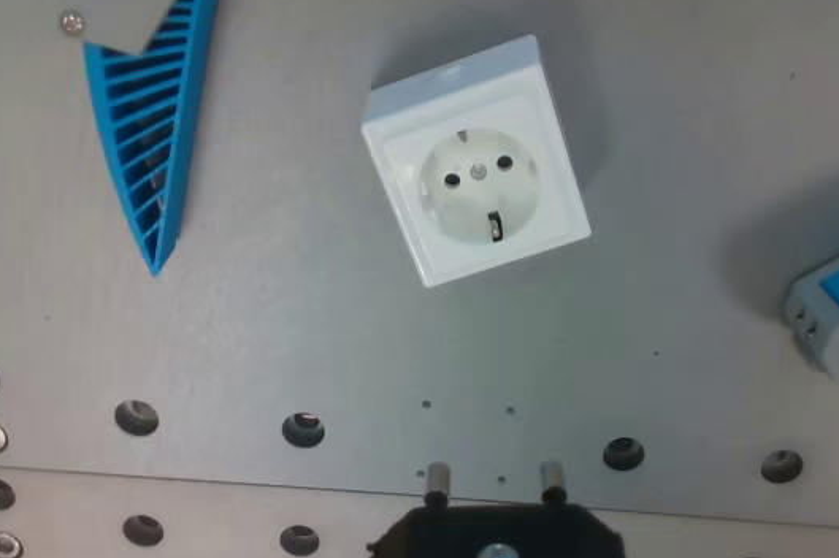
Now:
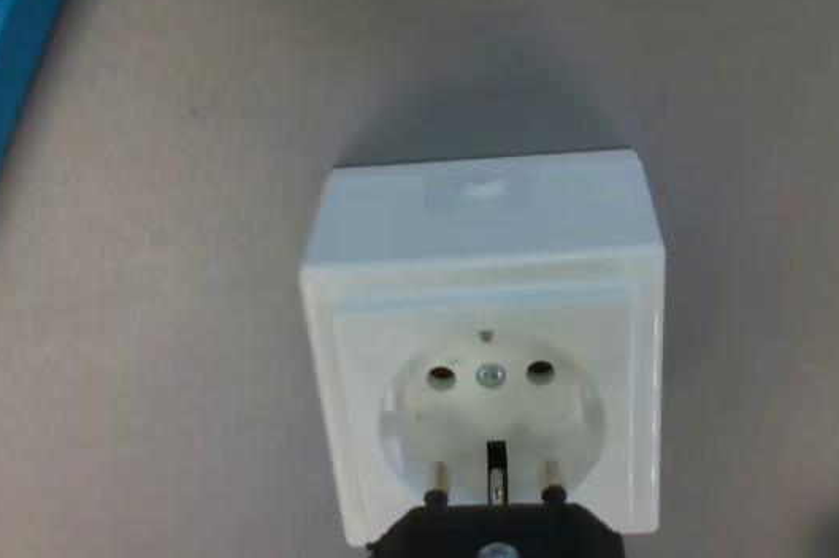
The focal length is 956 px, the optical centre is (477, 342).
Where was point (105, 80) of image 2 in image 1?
[240, 72]
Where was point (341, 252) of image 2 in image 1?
[380, 113]
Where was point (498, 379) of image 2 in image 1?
[483, 173]
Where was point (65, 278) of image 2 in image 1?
[239, 196]
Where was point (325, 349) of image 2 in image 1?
[383, 163]
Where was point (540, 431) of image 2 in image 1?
[513, 196]
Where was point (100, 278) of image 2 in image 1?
[258, 191]
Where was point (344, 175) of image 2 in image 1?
[376, 90]
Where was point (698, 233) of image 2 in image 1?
[584, 73]
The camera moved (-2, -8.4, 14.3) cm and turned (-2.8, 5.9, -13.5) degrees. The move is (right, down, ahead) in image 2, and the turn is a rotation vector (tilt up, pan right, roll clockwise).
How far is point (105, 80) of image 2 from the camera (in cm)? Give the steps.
Match in image 1: (240, 72)
Lens distortion: small
Corrected for the turn = (240, 72) rotated by (2.8, -5.9, 13.5) degrees = (208, -50)
Disparity in y = -50 - 80 = -130 px
Pixels from centre = -50 - 342 = -392 px
Depth = (focal length · move down - pixels from centre · move ahead) / disparity = (956 · (-8.4) - (-392) · 14.3) / (-130) = (-8030.4 - (-5605.6)) / (-130) = -2424.8 / (-130) = 18.7 cm
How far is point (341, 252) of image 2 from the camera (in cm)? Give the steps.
Match in image 1: (380, 113)
Lens distortion: small
Corrected for the turn = (380, 113) rotated by (2.8, -5.9, 13.5) degrees = (342, 31)
Disparity in y = 31 - 252 = -221 px
Pixels from centre = 31 - 342 = -311 px
Depth = (focal length · move down - pixels from centre · move ahead) / disparity = (956 · (-8.4) - (-311) · 14.3) / (-221) = (-8030.4 - (-4447.3)) / (-221) = -3583.1 / (-221) = 16.2 cm
